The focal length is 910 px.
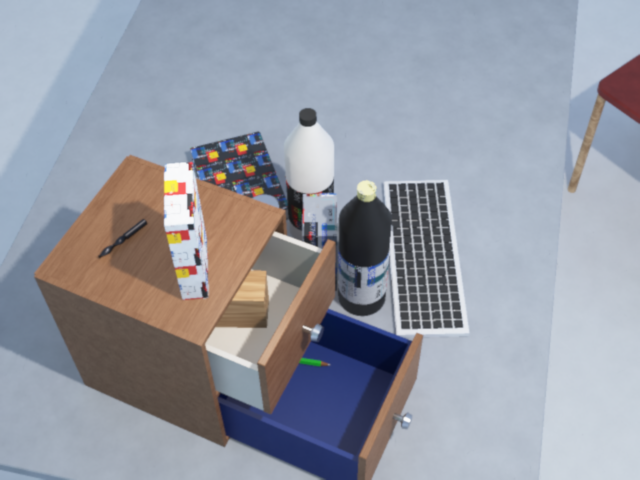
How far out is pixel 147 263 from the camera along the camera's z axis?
132.0 centimetres

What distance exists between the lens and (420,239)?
5.690ft

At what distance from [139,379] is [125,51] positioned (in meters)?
0.94

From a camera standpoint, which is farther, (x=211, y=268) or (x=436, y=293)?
(x=436, y=293)

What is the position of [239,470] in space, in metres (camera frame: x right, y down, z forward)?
(-0.131, 0.376, 1.479)

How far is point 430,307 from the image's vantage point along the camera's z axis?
1646 millimetres

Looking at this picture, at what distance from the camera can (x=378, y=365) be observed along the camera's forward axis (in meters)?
1.56

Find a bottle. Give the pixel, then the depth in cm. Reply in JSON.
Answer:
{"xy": [363, 252], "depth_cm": 149.4}

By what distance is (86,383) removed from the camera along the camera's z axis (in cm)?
156.5

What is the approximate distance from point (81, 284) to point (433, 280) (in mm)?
669

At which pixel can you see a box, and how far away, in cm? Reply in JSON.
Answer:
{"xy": [186, 230], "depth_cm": 115.4}

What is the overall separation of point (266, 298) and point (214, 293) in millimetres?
148

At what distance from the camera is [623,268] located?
9.099 ft

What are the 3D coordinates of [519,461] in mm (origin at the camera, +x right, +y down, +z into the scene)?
(326, 362, 1482)

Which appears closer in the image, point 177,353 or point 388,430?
point 177,353

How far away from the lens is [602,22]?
3455 mm

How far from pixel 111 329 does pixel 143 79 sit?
2.826ft

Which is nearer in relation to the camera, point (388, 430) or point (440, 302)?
point (388, 430)

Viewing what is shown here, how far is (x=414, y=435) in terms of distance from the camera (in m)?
1.51
